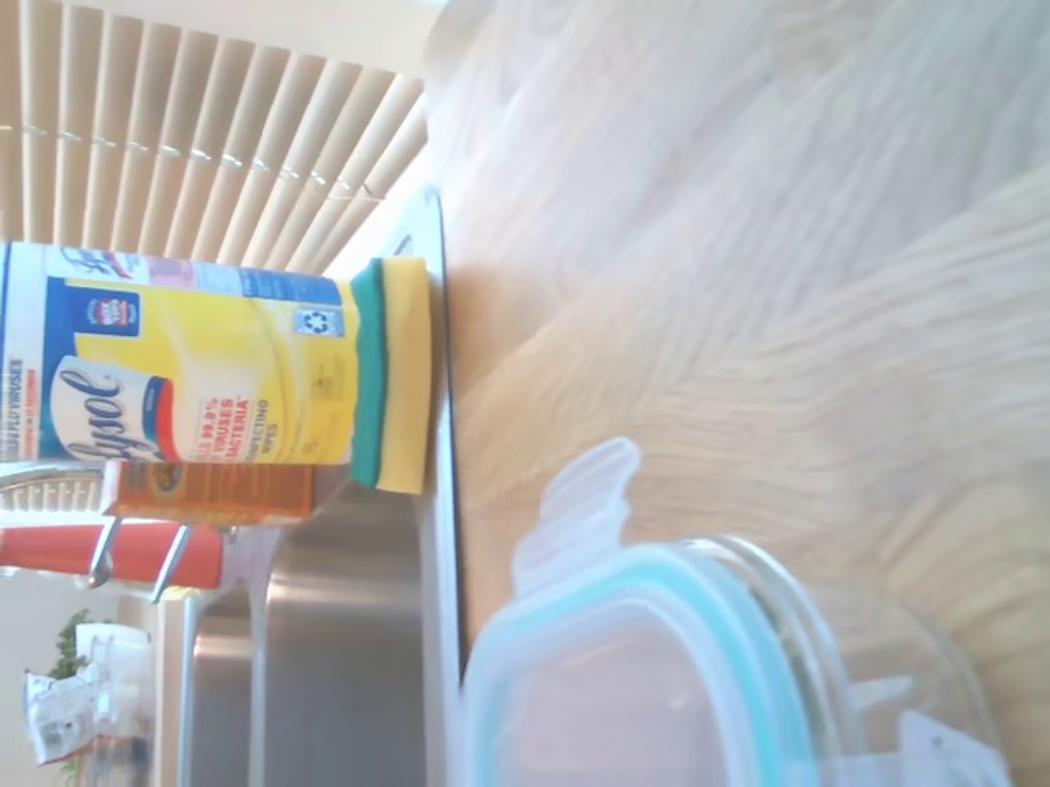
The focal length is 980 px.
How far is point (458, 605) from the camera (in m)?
0.411
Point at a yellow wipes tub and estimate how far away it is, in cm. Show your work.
Pixel: (143, 359)
Edges: (210, 461), (218, 266)
Apparent size = sqrt((218 - 210)**2 + (461 - 266)**2) = 195 px
True size ~ 10.0 cm
Depth = focal length * true size / apparent size = 980 * 10.0 / 195 = 50.3 cm
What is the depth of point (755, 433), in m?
0.249
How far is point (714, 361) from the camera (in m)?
0.265
